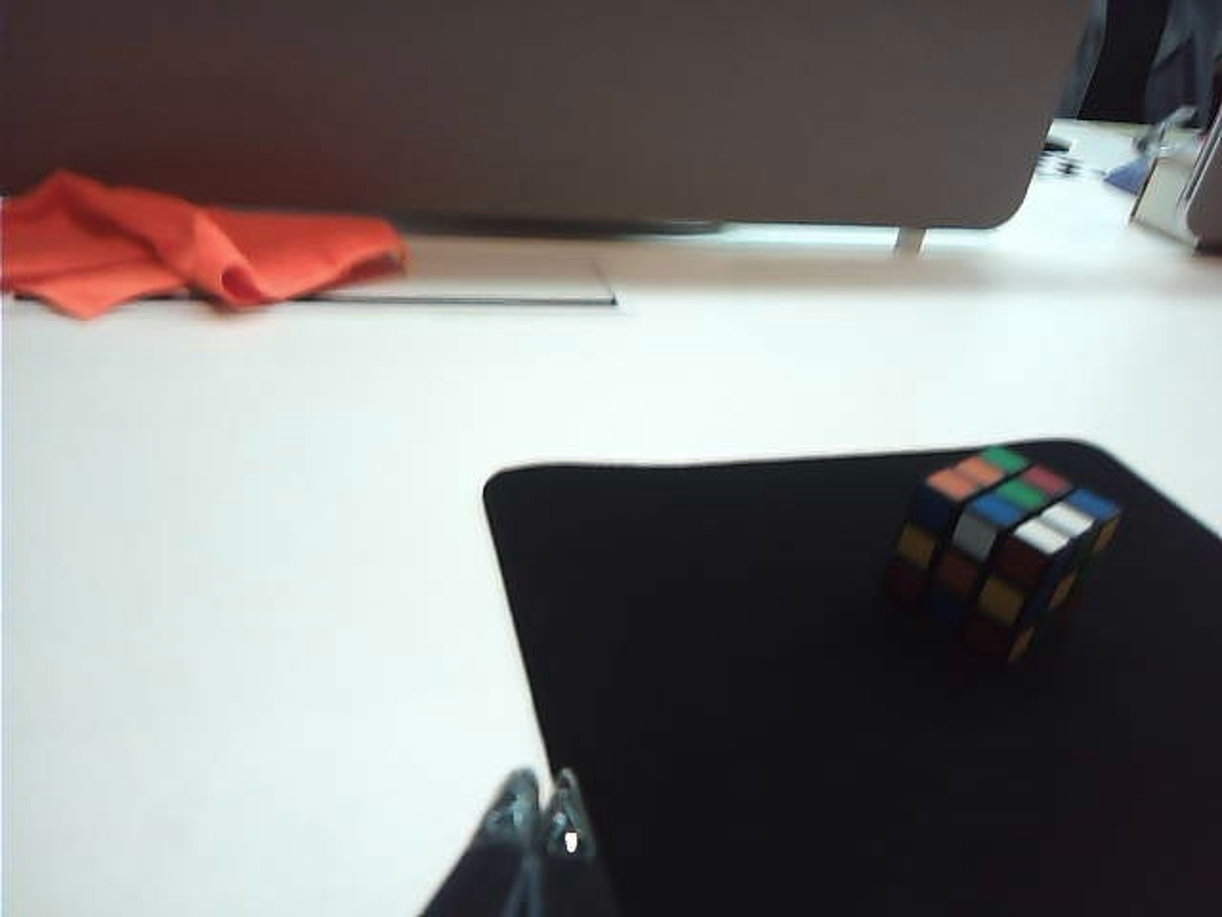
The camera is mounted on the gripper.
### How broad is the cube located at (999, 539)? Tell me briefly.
Close to 7.7 centimetres.

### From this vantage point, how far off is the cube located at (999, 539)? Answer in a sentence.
I'd estimate 32.5 centimetres.

